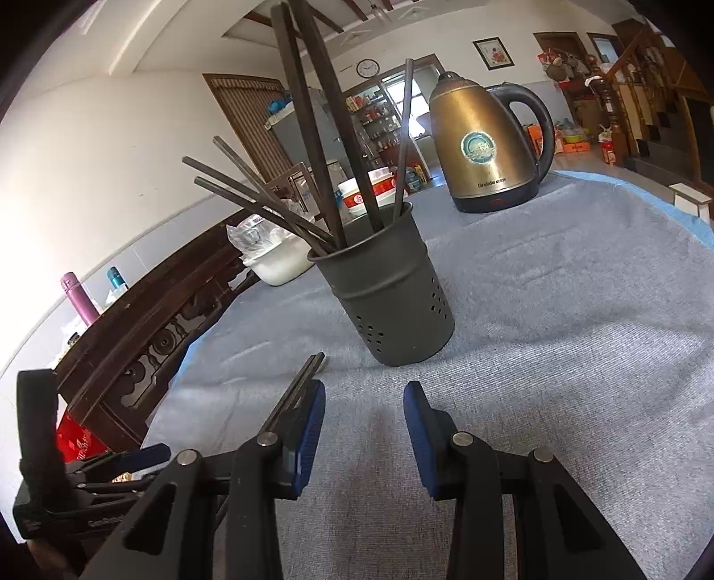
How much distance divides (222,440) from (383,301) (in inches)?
8.05

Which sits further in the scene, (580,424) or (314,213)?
(314,213)

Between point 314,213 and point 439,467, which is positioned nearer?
point 439,467

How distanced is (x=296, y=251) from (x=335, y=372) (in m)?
0.345

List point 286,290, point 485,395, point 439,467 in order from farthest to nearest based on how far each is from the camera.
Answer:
point 286,290 > point 485,395 > point 439,467

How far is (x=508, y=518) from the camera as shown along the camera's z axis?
0.083 m

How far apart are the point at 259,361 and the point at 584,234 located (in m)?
0.398

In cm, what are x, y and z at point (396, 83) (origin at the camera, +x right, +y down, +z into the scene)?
(55.3, -369.9, 321.4)

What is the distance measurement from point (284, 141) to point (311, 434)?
10.689ft

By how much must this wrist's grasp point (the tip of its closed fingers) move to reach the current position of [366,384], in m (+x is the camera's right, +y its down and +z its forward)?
(0.002, 0.015, 0.070)

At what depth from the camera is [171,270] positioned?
1.699 feet

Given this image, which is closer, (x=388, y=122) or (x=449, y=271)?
(x=449, y=271)

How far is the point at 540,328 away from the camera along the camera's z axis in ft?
0.520

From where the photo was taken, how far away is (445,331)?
0.193 meters

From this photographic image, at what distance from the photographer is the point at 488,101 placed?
0.899 ft

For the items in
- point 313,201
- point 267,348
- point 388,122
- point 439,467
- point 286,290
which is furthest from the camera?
point 388,122

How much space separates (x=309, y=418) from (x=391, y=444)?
8.2 centimetres

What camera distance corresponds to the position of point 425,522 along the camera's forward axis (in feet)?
0.332

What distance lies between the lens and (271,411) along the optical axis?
0.227m

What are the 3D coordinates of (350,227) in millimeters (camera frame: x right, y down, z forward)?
(-9, -68, 209)

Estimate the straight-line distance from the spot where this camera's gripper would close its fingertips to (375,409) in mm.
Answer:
56

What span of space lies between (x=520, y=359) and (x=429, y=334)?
6.6 cm

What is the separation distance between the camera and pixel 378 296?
0.168m

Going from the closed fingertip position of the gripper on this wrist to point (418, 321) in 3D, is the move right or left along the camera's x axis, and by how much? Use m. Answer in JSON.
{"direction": "right", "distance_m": 0.036}

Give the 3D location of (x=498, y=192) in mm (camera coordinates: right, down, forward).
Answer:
(195, -174, 329)

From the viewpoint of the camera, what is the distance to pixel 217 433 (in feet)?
0.761

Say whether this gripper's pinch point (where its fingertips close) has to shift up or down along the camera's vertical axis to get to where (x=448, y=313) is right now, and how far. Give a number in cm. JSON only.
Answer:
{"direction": "up", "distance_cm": 3.7}
